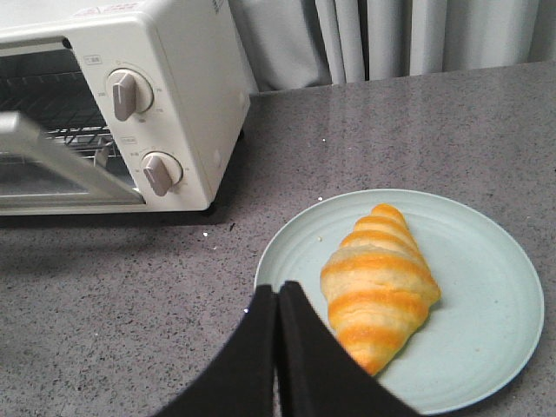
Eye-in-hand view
### Which one is closer to the lens, the surface at 337,279 or the surface at 255,306, in this image? Return JSON.
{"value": "surface at 255,306"}

### Which one is closer to the lens, the surface at 509,185 or the surface at 321,42, in this image? Return JSON.
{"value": "surface at 509,185"}

### Which one is closer to the lens, the surface at 391,174 or the surface at 291,65, in this image? Return JSON.
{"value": "surface at 391,174"}

